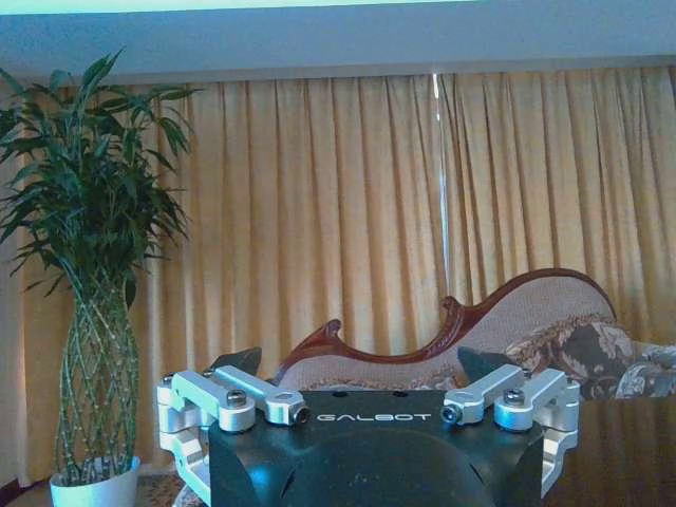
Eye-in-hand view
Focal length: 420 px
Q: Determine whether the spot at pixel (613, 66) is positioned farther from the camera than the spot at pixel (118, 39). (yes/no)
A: Yes.
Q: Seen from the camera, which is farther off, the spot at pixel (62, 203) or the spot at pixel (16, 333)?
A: spot at pixel (16, 333)
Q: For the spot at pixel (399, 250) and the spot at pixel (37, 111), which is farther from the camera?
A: spot at pixel (399, 250)
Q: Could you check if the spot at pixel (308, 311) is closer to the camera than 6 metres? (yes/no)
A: Yes.
